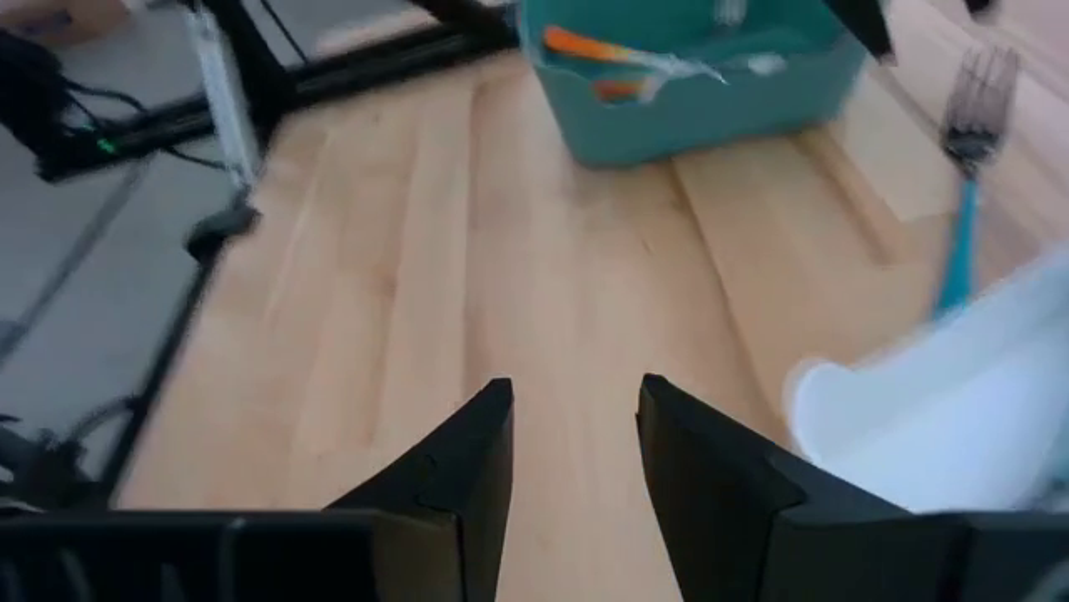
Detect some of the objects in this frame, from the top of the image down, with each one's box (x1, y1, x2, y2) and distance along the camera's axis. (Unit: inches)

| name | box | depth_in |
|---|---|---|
| teal plastic bin | [519, 0, 865, 166] | 11.7 |
| orange handled utensil | [543, 25, 636, 62] | 15.0 |
| fork with blue handle | [932, 48, 1019, 319] | 11.7 |
| white bowl | [785, 247, 1069, 512] | 8.0 |

